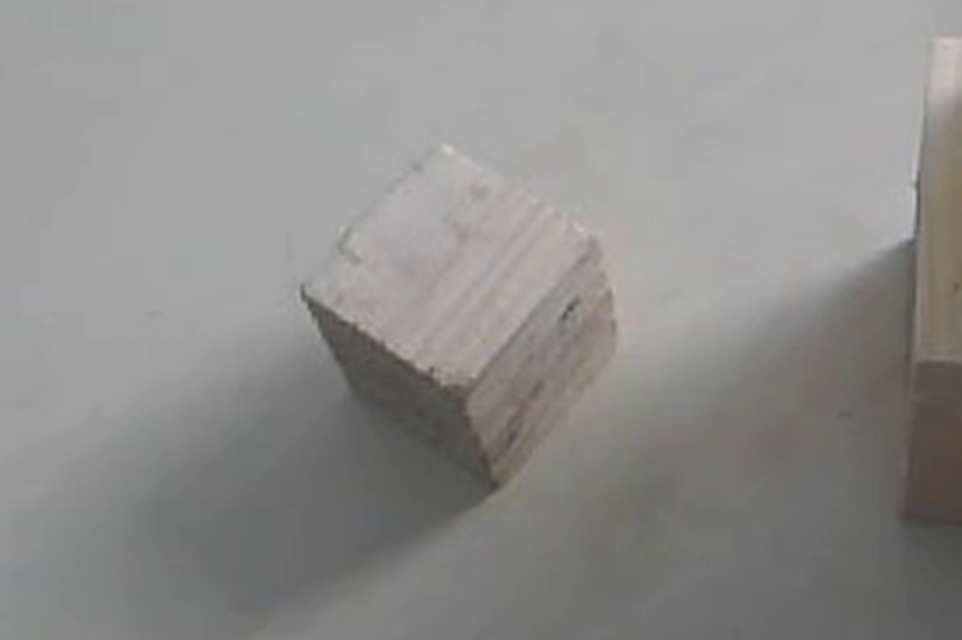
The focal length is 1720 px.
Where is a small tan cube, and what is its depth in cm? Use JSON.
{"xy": [467, 313], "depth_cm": 38.2}
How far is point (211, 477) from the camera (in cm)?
42.4
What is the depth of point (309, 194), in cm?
46.0
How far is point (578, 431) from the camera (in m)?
0.421
